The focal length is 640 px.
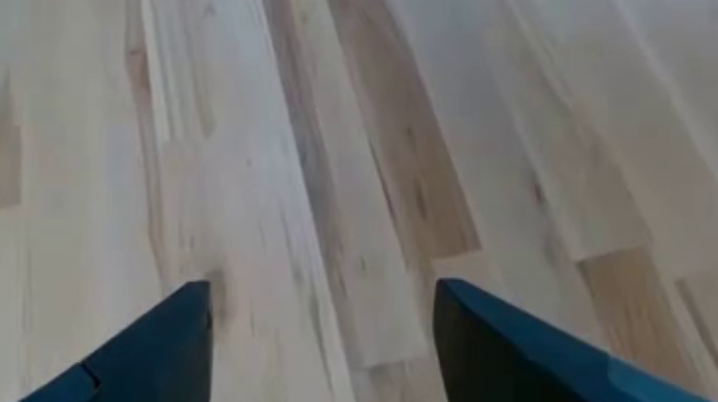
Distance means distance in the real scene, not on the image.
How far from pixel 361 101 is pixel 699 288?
8.31 inches

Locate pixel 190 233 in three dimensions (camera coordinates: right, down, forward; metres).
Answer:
(-0.101, 0.020, 0.373)

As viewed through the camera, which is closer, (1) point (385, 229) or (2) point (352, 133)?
(1) point (385, 229)

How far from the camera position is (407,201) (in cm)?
37.7

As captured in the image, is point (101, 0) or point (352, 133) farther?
point (101, 0)

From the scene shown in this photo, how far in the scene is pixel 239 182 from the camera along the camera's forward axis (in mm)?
386

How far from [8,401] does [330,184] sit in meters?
0.221

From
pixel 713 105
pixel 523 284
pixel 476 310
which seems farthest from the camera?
pixel 713 105

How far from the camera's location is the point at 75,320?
35.1 cm

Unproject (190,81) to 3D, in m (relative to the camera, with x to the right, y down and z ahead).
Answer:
(-0.114, -0.080, 0.420)

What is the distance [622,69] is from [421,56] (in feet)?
0.395

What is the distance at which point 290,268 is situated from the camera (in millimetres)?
362

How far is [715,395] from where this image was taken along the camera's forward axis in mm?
332

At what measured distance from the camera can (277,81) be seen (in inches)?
16.43

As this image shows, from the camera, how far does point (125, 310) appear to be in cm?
35.4

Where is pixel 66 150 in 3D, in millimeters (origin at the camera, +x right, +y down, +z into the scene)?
(-194, -33, 401)

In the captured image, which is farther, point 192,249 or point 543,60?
point 543,60

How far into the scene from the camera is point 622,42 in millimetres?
419

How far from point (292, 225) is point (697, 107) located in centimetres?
24.4

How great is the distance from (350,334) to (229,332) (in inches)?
2.60

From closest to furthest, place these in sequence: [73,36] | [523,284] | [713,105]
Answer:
[523,284] < [713,105] < [73,36]

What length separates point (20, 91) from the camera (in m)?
0.423

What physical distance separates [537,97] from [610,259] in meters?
0.107
